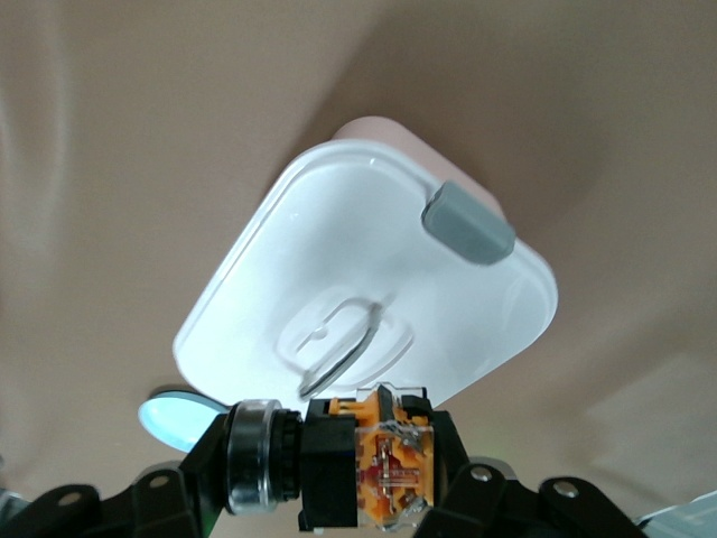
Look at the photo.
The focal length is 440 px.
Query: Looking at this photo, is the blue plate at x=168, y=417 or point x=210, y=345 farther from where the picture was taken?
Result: the blue plate at x=168, y=417
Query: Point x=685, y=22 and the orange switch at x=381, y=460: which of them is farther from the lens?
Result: point x=685, y=22
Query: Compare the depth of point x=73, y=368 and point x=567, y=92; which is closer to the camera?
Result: point x=567, y=92
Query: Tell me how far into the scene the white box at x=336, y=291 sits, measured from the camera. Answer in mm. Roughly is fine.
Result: 337 millimeters
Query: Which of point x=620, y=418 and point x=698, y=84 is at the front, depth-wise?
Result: point x=698, y=84
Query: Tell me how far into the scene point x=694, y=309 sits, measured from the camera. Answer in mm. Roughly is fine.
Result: 498 millimeters
